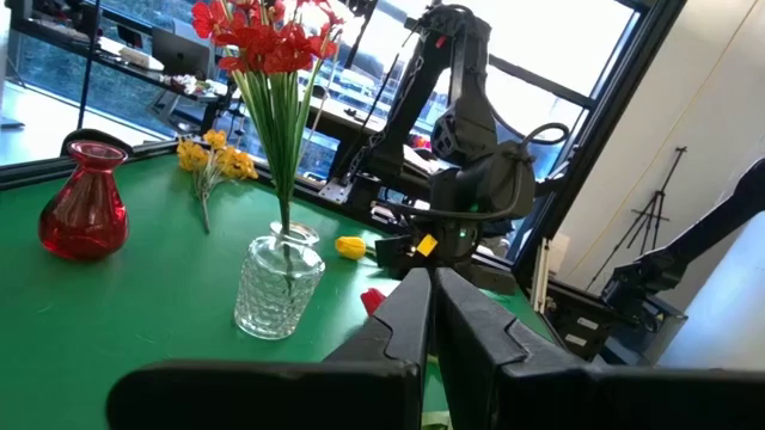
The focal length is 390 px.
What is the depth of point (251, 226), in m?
0.57
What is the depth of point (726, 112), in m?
2.97
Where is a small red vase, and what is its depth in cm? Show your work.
Pixel: (83, 215)
Opposite edges: (83, 141), (83, 260)
Apparent span = 260 − 141 = 119 px
True span ≈ 11.1 cm
Distance from the camera = focal length × true span ÷ apparent span = 390 × 11.1 ÷ 119 = 36.4 cm
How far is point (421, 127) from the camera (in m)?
0.71
